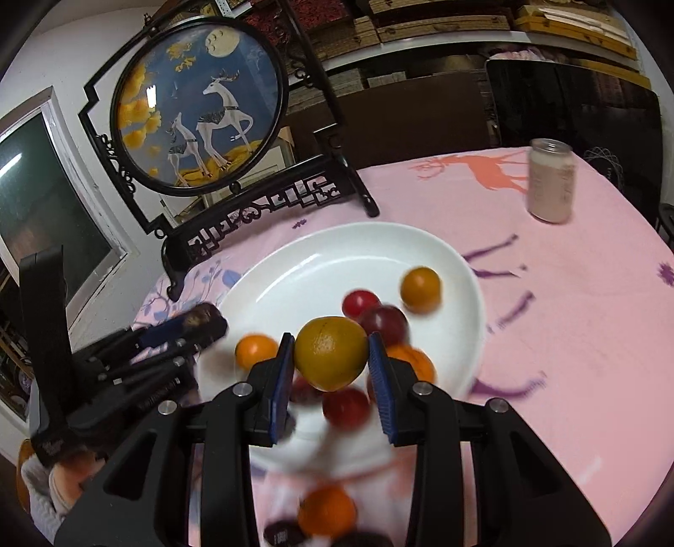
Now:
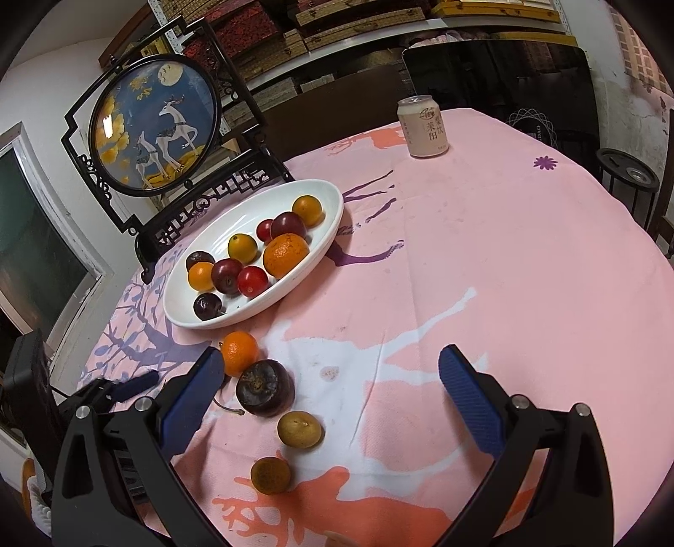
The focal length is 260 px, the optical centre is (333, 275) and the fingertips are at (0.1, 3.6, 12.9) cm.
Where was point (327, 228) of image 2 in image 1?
[449, 326]
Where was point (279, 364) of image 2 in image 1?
[385, 536]
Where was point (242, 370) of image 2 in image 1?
[336, 539]
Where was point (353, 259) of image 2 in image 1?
[487, 391]
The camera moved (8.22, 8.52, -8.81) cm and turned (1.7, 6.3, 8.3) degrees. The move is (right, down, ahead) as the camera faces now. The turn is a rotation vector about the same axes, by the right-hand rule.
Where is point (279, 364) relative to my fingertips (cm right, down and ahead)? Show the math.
In image 1: (385, 536)
Lens distortion: too large to triangulate
Depth by eye: about 17.2 cm
Right of the camera: about -3.8 cm
Down from the camera: about 6.3 cm
Offset = (right, down, depth) - fingertips = (-3.8, 6.3, 17.2) - (0.1, 3.6, 12.9) = (-3.9, 2.7, 4.3) cm
Between the fingers? no
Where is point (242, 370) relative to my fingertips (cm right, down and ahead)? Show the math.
In image 1: (336, 539)
Lens distortion: too large to triangulate
Depth by eye: about 18.0 cm
Right of the camera: about -7.0 cm
Down from the camera: about 7.3 cm
Offset = (right, down, depth) - fingertips = (-7.0, 7.3, 18.0) - (0.1, 3.6, 12.9) = (-7.1, 3.7, 5.1) cm
Between the fingers? no
